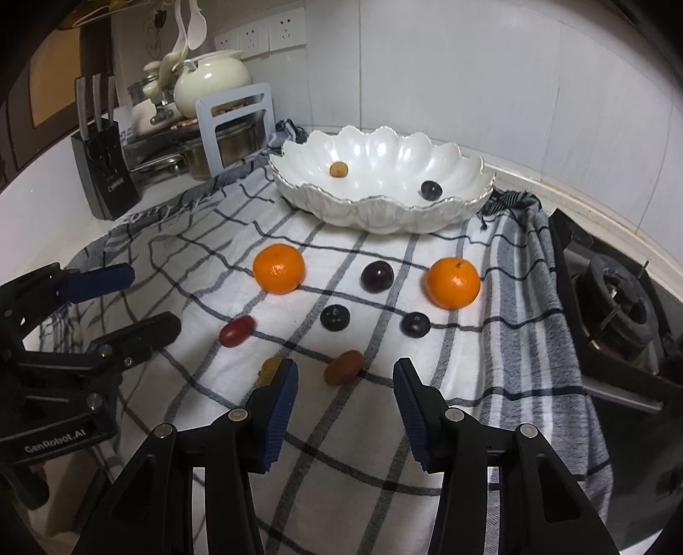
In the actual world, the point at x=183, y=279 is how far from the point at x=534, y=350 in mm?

328mm

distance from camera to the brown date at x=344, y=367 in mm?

165mm

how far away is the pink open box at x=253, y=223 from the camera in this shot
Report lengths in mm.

Pink open box not visible

